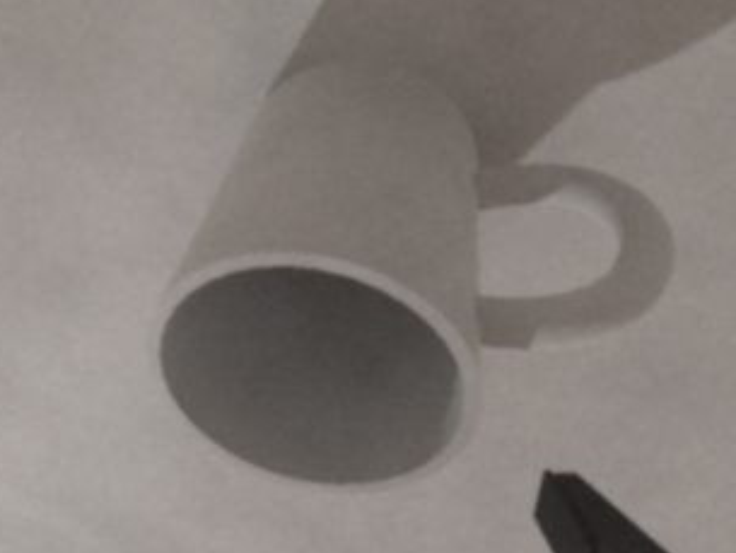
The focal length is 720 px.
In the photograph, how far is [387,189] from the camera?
0.475 feet

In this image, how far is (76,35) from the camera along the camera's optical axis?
19.1cm

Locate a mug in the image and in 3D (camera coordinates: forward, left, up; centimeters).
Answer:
(392,225), at (13.6, -0.4, 0.9)

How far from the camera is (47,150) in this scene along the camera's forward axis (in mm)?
216

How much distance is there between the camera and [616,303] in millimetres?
142

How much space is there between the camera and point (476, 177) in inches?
7.25

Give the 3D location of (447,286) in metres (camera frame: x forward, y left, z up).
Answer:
(0.136, -0.013, -0.002)

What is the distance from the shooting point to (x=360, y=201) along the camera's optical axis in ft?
0.454

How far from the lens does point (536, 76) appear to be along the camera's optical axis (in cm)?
19.0

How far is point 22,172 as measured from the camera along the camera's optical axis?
22.3cm

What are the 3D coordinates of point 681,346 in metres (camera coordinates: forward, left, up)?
(0.239, -0.090, -0.020)
